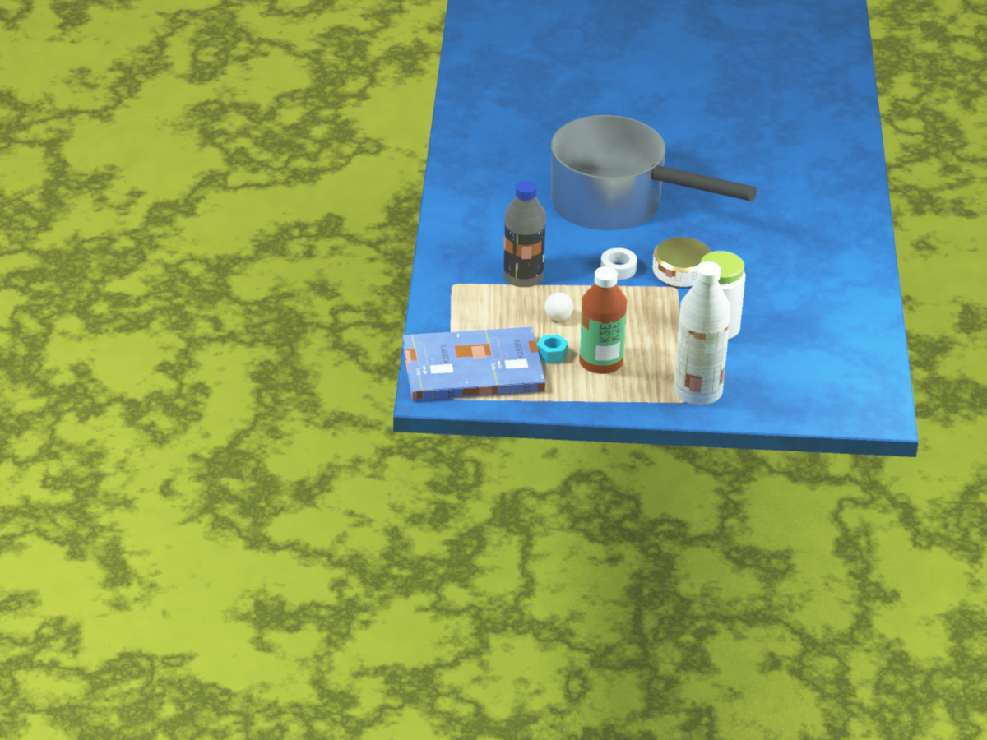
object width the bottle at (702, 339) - 0.06 meters
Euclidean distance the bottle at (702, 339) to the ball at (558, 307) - 0.27 meters
